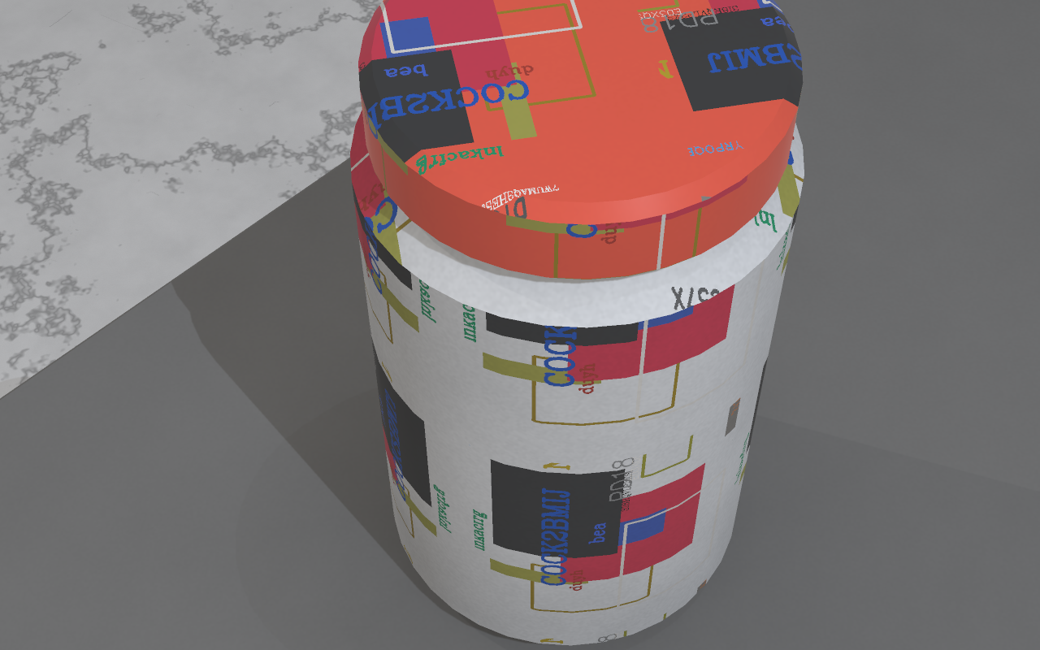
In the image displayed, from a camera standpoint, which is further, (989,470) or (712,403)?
(989,470)

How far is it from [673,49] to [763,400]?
0.418 ft

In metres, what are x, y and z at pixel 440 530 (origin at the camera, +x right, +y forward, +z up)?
(-0.014, 0.273, -0.036)

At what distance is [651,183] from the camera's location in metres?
0.203

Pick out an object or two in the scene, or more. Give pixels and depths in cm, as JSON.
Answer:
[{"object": "jar", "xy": [573, 292], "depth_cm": 21.3}]

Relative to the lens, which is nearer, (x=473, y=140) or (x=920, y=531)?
(x=473, y=140)

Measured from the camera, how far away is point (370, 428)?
326 mm

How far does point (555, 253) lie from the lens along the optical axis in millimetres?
206

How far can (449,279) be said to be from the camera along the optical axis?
21.7cm

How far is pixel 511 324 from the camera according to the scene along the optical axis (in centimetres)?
21.5

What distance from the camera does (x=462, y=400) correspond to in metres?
0.235

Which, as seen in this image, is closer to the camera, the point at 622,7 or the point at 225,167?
the point at 622,7

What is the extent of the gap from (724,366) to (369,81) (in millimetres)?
68

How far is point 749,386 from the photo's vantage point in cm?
25.0

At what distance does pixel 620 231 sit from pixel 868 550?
0.431ft

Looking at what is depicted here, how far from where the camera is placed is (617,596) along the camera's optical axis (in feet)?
0.906

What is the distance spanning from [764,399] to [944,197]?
75 mm

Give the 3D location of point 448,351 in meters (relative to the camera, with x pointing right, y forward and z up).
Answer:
(-0.010, 0.228, -0.004)
